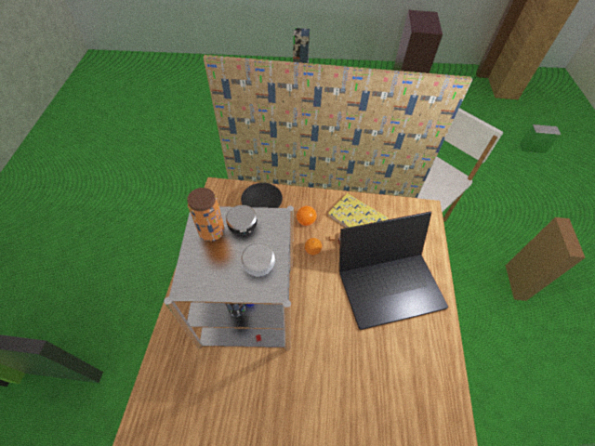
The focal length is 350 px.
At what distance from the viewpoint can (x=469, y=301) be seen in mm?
2298

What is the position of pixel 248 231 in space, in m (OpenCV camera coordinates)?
(-0.136, 0.025, 0.983)

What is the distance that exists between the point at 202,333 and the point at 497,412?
172.1cm

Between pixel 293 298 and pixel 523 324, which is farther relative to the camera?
pixel 523 324

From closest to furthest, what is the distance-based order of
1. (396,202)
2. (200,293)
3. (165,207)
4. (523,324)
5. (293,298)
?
(200,293) < (293,298) < (396,202) < (523,324) < (165,207)

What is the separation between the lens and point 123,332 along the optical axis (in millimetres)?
2138

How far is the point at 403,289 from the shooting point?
51.32 inches

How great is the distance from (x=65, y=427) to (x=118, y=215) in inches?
54.61

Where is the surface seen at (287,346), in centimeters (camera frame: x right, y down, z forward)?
(-3.1, 39.5, 113.5)

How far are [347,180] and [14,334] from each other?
7.116 feet

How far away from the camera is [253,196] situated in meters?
1.548

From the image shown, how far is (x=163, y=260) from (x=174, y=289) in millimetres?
1655

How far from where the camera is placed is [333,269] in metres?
1.358

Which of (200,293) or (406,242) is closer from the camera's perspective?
(200,293)

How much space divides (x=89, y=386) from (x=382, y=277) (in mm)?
1749

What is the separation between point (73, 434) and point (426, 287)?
6.280 feet

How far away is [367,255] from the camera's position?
4.332 feet

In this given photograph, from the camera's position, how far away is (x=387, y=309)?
49.49 inches

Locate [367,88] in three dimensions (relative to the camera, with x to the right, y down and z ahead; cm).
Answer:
(29.1, -55.6, 146.4)

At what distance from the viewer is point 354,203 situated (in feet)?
5.002

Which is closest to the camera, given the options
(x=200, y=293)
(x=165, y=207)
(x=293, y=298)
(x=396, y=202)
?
(x=200, y=293)

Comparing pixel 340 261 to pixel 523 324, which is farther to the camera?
pixel 523 324

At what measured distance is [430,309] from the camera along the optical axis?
4.135 ft
